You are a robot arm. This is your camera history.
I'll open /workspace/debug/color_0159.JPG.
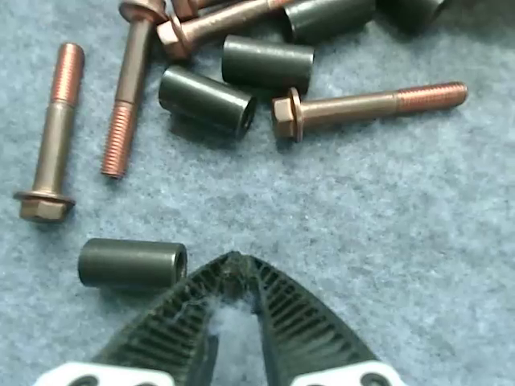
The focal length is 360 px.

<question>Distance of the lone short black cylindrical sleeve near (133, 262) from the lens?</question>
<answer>Approx. 12.4 cm.</answer>
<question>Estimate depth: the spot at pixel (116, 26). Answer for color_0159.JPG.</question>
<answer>Approx. 15.6 cm.</answer>
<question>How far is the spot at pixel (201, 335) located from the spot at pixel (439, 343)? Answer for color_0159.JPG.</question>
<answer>Approx. 9.1 cm.</answer>
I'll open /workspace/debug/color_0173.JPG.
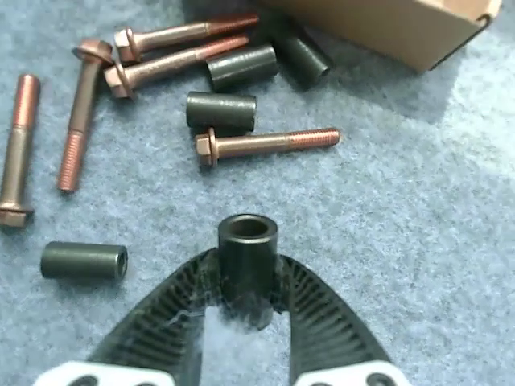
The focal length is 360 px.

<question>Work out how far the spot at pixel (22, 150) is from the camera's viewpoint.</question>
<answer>Approx. 17.5 cm.</answer>
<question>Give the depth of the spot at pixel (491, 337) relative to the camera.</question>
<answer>Approx. 19.7 cm.</answer>
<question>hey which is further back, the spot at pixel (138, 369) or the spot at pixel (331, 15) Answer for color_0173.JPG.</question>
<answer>The spot at pixel (331, 15).</answer>
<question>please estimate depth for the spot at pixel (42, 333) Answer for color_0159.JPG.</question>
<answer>Approx. 13.7 cm.</answer>
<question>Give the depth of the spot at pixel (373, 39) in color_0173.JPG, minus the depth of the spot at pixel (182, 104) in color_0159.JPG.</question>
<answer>5.6 cm.</answer>
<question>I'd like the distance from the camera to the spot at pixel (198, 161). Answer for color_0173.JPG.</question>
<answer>Approx. 19.0 cm.</answer>
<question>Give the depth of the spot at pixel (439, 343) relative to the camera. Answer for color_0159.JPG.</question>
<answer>Approx. 13.1 cm.</answer>
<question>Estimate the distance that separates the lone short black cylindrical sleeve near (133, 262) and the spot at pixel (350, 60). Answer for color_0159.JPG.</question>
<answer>Approx. 11.4 cm.</answer>
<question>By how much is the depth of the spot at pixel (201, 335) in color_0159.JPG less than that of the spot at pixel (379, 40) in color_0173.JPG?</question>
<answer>10.1 cm.</answer>
